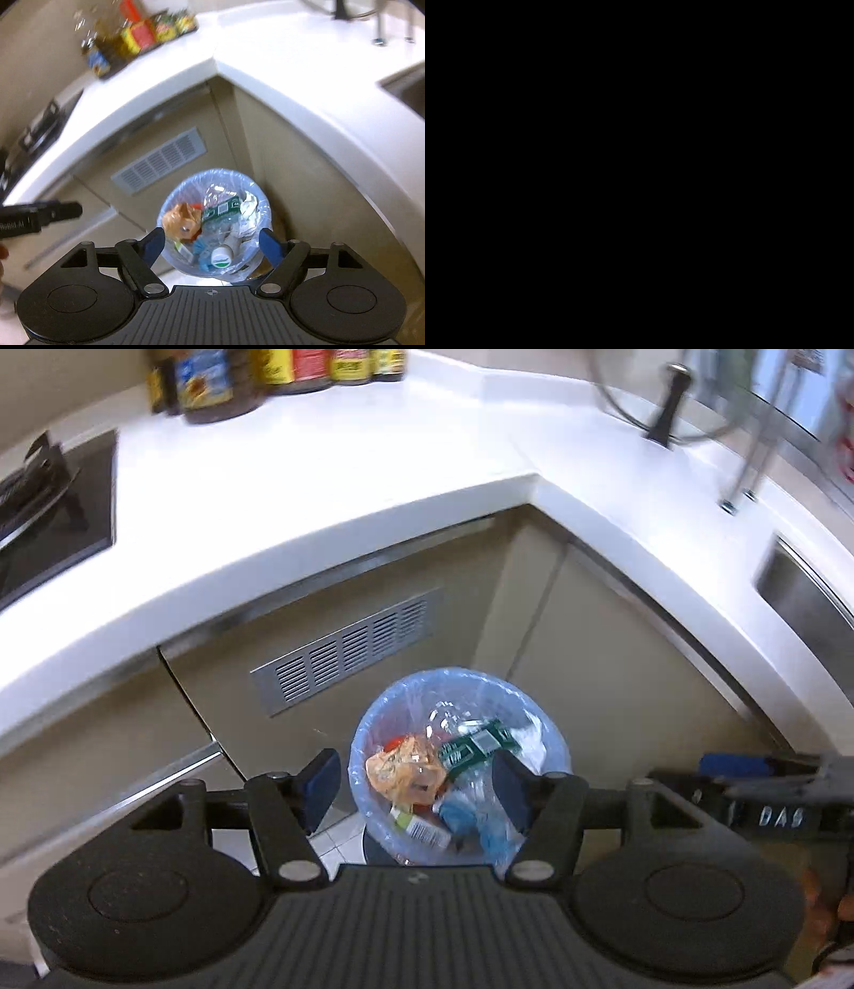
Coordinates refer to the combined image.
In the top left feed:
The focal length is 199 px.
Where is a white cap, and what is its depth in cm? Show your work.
Location: (222, 257)
Edges: (210, 257), (232, 257)
Apparent span = 232 - 210 = 22 px
True span: about 3.5 cm
Distance = focal length * true span / apparent span = 199 * 3.5 / 22 = 31.7 cm
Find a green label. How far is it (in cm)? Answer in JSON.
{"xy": [220, 209], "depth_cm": 41.4}
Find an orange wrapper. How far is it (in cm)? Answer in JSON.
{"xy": [180, 217], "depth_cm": 40.6}
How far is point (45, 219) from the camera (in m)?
0.119
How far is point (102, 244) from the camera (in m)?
0.572
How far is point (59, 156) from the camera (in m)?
0.312
